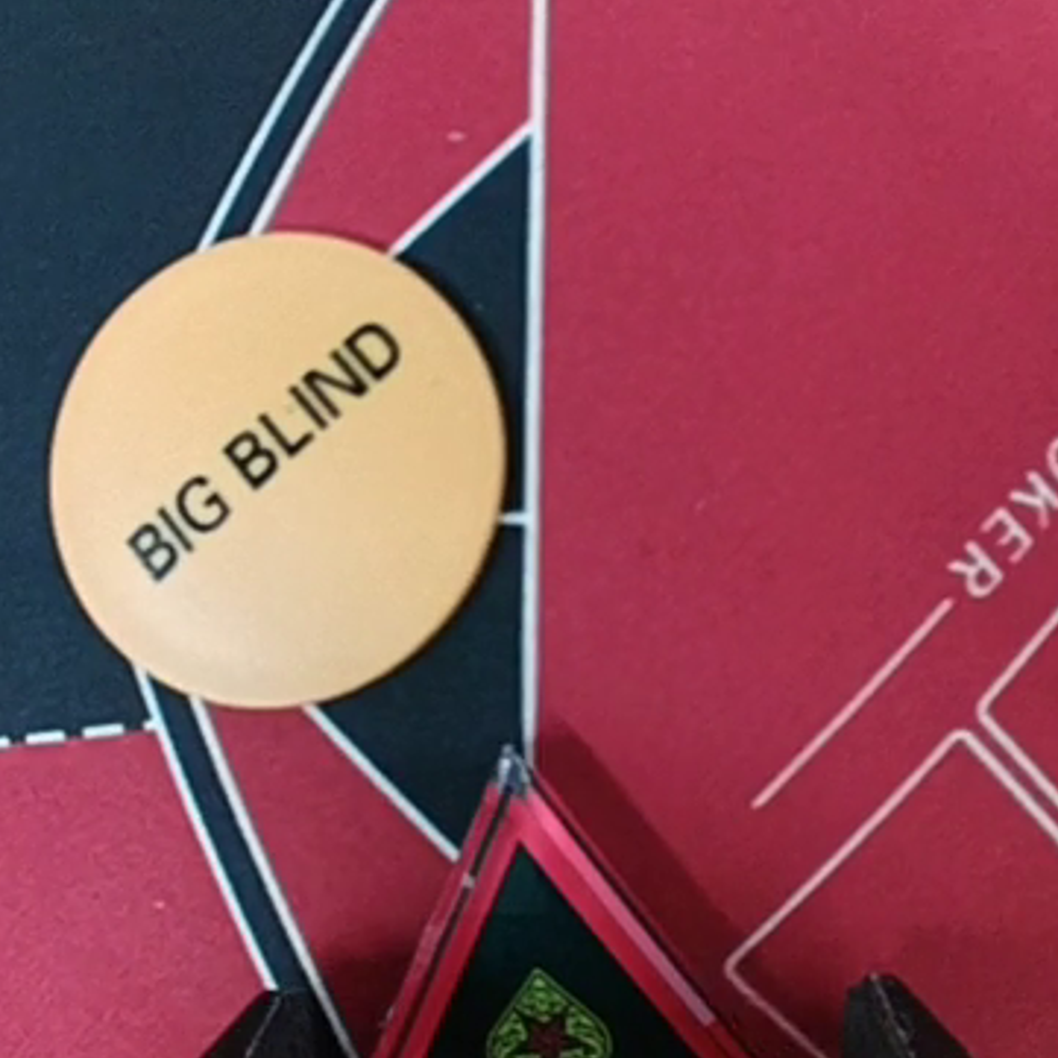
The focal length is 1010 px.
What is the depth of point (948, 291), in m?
0.102
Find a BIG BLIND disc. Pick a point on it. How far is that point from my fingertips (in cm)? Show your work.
Where the fingertips would meet: pixel (579, 1041), depth ≈ 9.4 cm
BIG BLIND disc: pixel (282, 470), depth ≈ 9.8 cm
Ahead = object depth − fingertip depth = 9.8 − 9.4 = 0.4 cm
Right of the fingertips ≈ -2.9 cm
Down from the fingertips ≈ -5.8 cm
Total distance = √(ahead² + right² + down²) = √(0.4² + (-2.9)² + (-5.8)²) = 6.5 cm
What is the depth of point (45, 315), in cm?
10.3
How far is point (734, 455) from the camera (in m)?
0.101
